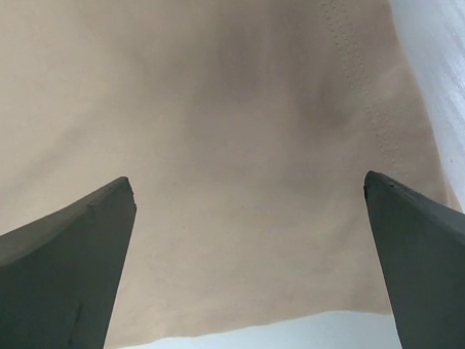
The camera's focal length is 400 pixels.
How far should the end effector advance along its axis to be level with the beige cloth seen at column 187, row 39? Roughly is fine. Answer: 6 cm
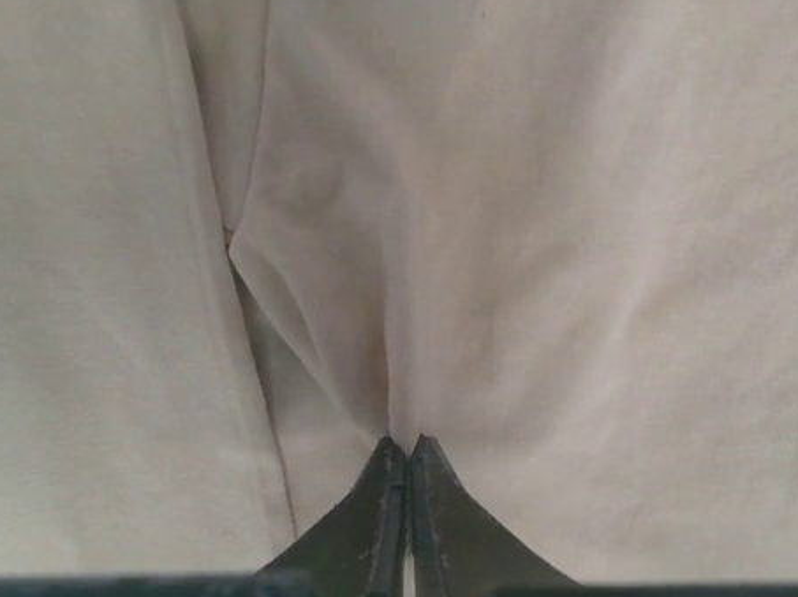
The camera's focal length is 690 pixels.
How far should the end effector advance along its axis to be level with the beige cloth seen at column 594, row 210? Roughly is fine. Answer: 4 cm
